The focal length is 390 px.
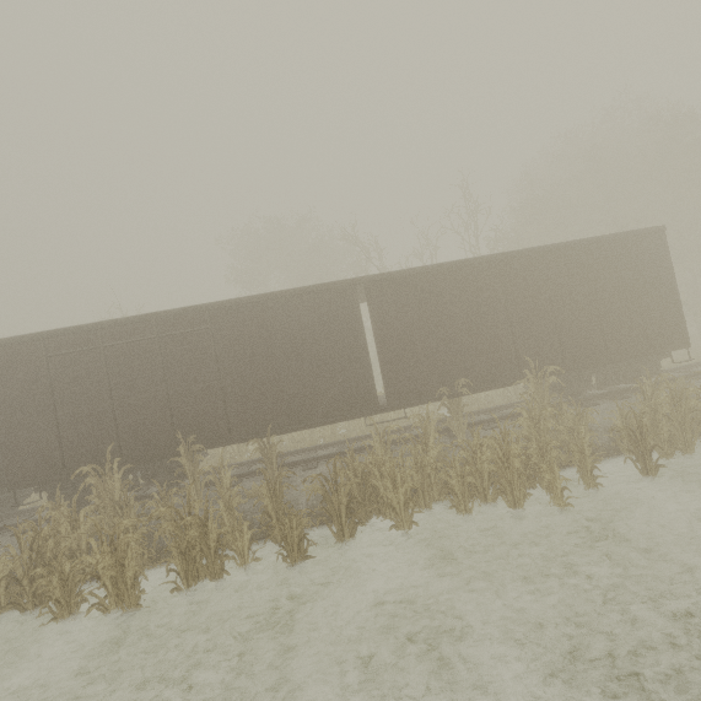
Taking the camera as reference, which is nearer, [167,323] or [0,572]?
[0,572]

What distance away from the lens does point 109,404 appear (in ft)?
32.3

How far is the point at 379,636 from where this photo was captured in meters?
5.33

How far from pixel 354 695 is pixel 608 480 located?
22.7 ft

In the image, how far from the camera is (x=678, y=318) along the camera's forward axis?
37.5 ft

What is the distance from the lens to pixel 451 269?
35.6ft

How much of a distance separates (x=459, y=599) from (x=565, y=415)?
5.30 metres

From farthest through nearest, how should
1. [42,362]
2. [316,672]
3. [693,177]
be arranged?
[693,177]
[42,362]
[316,672]

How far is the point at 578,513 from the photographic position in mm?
7391

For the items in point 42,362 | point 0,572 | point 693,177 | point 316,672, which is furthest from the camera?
point 693,177

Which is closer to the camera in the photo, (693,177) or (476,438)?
(476,438)

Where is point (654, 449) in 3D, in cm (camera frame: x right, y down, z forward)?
(658, 215, 846)

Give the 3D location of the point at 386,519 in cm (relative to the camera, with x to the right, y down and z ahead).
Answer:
(74, 351, 817)

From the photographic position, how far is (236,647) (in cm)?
570

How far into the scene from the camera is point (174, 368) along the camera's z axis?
10.0 metres

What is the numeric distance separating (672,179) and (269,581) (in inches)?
1100

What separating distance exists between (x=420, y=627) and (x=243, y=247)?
33.2 metres

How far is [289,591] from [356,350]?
564 cm

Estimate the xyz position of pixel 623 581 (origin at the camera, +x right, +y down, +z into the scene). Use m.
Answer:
(3.74, 3.16, 5.38)

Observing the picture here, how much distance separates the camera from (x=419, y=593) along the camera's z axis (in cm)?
607

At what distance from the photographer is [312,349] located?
10344 millimetres

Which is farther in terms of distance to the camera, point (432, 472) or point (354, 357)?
point (354, 357)

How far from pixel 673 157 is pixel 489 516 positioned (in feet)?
86.2
